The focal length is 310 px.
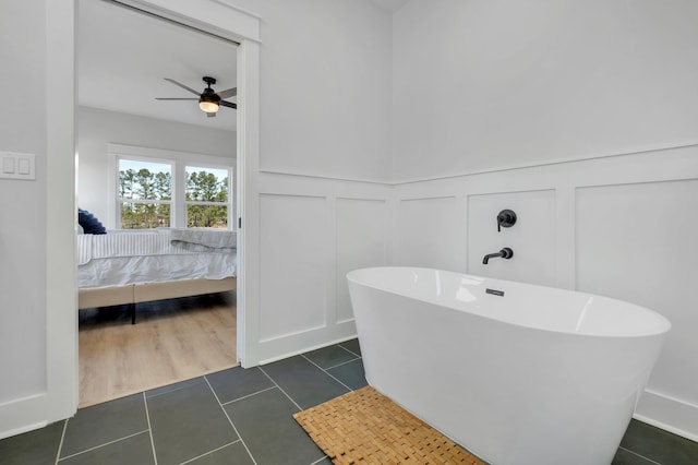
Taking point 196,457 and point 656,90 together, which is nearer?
point 196,457

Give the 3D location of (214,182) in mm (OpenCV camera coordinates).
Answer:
(-2443, -900, 5648)

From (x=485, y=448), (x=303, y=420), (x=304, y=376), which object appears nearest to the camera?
(x=485, y=448)

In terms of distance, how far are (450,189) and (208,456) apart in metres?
2.09

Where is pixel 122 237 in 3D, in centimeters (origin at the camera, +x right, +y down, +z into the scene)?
(-203, 4, 279)

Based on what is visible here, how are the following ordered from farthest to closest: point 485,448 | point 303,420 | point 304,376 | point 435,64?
point 435,64 > point 304,376 > point 303,420 > point 485,448

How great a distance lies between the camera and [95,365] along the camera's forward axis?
201 centimetres

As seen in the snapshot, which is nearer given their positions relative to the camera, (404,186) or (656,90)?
(656,90)

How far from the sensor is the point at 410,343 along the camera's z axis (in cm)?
143

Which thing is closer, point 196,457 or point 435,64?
point 196,457

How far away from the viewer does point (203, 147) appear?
17.8 ft

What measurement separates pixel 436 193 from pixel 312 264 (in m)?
1.10

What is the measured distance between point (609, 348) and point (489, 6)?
2.23m

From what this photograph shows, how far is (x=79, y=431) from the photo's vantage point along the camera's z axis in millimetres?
1372

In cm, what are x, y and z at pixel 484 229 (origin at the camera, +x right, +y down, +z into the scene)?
(92, -2, 212)

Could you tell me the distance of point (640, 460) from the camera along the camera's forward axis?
1227 mm

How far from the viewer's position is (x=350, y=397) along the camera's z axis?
5.35 feet

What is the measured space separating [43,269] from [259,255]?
1.01m

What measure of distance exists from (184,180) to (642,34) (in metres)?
5.67

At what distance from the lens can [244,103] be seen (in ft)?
6.43

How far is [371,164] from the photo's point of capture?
266 centimetres

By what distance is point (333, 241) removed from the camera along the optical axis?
2391 millimetres

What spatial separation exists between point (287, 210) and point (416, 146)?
1.21 meters
